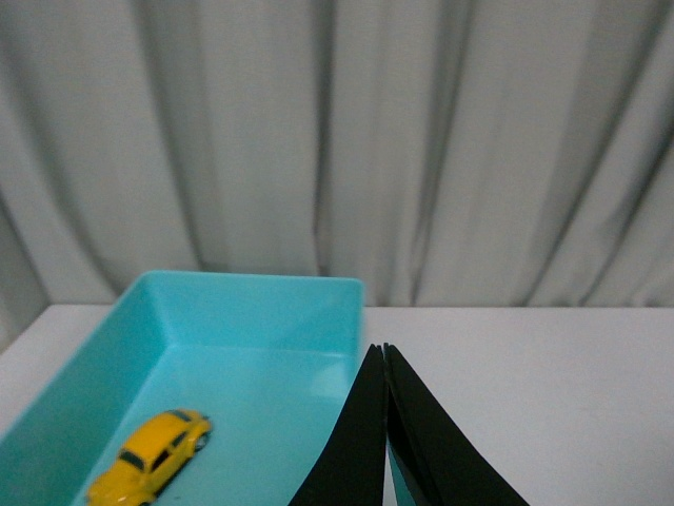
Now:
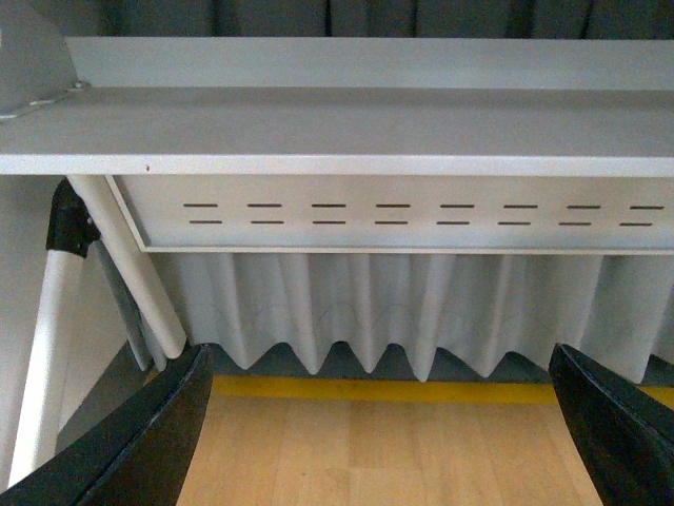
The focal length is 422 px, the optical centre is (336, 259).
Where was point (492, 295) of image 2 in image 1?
hidden
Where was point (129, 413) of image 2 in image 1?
on the gripper
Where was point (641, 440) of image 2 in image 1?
on the gripper
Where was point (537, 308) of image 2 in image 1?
hidden
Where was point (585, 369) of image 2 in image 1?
on the gripper
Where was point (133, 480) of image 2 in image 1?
on the gripper
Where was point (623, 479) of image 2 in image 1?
on the gripper
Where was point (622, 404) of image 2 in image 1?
on the gripper
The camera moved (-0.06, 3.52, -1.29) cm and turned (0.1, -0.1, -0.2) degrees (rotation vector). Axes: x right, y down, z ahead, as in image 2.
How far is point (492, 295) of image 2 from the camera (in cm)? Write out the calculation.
In image 1: hidden, so can't triangulate
Depth by eye ≈ 71.0 cm
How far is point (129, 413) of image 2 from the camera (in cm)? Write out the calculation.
In image 1: it moves with the camera, so can't triangulate
Depth by eye ≈ 7.5 cm
